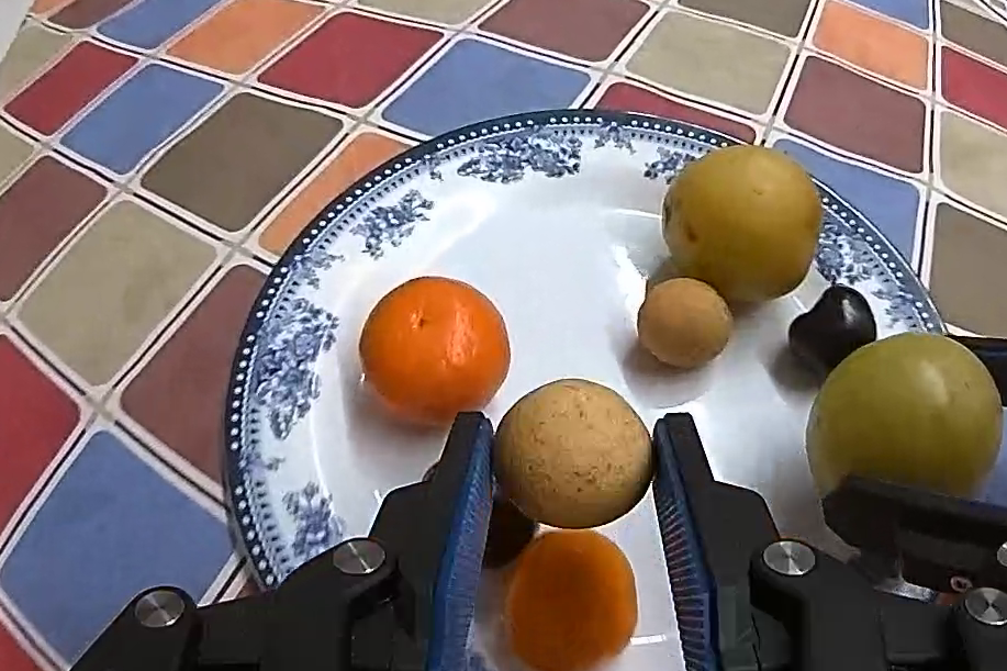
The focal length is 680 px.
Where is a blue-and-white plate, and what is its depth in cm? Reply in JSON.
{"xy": [539, 211], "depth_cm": 23.1}
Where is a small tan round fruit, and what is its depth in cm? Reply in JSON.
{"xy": [570, 448], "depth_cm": 10.5}
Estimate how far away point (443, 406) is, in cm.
16.4
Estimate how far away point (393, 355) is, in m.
0.162
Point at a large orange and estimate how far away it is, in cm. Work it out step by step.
Pixel: (436, 355)
Edges: (383, 297), (487, 401)
Span in pixels = √((487 − 383)² + (401 − 297)²) = 147 px
Real span ≈ 3.8 cm
Depth = focal length × real span / span in pixels = 680 × 3.8 / 147 = 17.6 cm
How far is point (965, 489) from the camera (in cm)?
13.1
